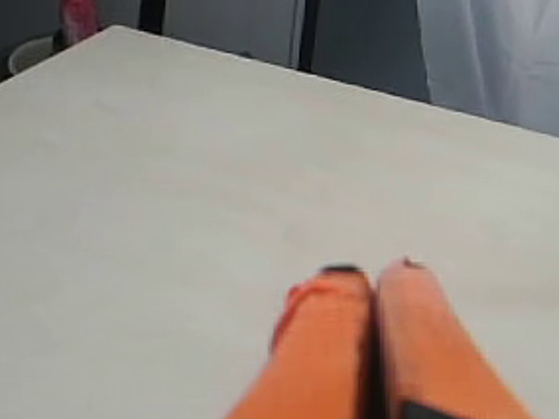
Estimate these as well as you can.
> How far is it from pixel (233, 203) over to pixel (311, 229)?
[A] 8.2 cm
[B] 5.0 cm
B
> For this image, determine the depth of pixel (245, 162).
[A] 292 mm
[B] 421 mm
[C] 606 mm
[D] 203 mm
C
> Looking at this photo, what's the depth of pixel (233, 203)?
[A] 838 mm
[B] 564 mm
B
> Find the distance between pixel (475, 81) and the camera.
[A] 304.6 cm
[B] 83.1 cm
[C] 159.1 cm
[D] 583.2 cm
B
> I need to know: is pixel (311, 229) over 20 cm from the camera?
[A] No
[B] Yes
B
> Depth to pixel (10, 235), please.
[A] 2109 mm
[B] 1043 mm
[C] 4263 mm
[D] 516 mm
D
